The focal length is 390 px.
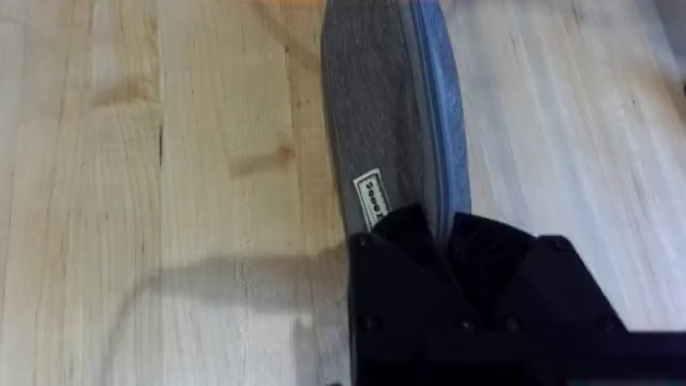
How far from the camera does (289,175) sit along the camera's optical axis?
0.273 m

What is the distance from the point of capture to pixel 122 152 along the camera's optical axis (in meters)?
0.268

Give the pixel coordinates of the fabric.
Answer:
(391,119)

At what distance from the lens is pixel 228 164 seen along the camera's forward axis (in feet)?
0.891

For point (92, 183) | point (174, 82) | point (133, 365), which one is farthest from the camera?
point (174, 82)

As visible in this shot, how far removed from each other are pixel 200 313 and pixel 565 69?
33.0 cm

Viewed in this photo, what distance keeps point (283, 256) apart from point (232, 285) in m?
0.037

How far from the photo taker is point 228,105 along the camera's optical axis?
283 millimetres

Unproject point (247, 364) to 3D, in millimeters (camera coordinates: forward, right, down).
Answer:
(239, -57, 102)

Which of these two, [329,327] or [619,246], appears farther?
[619,246]

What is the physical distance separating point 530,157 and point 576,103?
0.064m

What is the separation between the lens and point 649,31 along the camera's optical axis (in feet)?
1.090

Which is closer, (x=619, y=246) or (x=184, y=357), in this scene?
(x=184, y=357)

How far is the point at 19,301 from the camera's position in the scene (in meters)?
0.239

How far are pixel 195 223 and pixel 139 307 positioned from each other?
0.061 m

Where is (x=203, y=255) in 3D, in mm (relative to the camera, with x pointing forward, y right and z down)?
(254, -89, 38)

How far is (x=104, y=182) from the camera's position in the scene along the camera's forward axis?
261 mm

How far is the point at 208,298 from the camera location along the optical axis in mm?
247
